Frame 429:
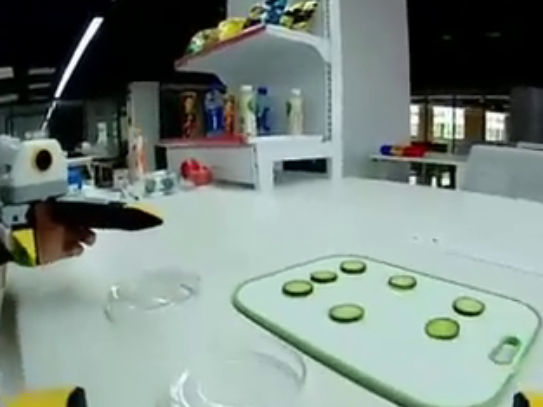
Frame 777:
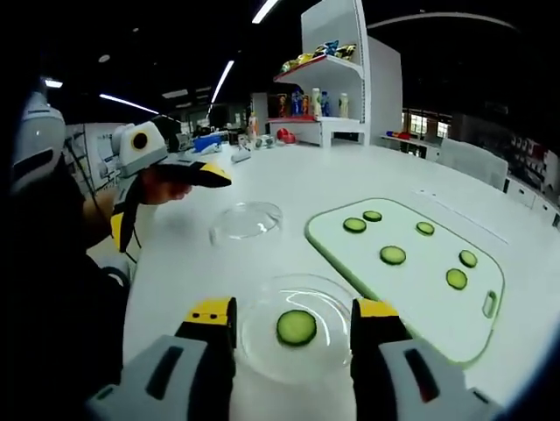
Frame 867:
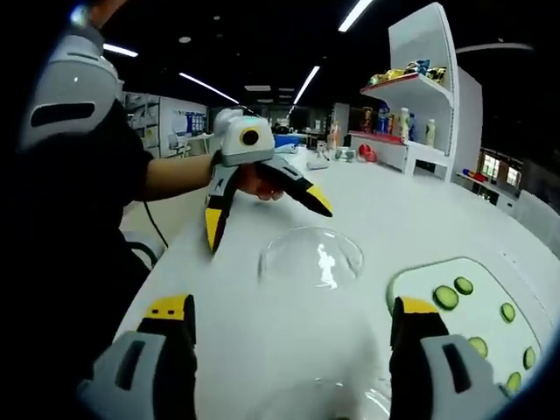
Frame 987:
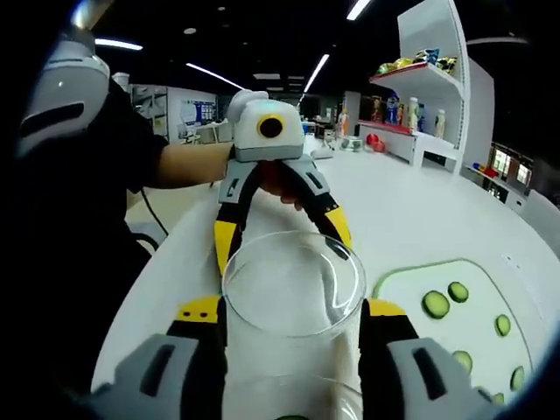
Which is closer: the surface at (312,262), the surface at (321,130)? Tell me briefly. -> The surface at (312,262) is closest.
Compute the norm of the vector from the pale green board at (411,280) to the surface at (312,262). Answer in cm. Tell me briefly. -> Best guess: 11.1cm.
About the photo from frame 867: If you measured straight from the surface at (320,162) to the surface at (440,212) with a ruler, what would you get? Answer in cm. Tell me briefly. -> About 43.1cm.
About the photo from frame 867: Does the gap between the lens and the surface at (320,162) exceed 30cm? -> yes
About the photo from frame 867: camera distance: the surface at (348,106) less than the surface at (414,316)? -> no
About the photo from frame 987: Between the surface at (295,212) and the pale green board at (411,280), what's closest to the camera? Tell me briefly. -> Looks like the pale green board at (411,280).
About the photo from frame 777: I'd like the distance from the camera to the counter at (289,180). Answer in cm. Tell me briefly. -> Approximately 45.6cm.
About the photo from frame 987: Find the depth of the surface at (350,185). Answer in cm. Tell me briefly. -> 40.6cm or so.
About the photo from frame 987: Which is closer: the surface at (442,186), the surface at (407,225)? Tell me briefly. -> The surface at (407,225) is closer.
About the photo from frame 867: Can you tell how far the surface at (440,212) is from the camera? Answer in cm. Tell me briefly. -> Estimated at 34.1cm.
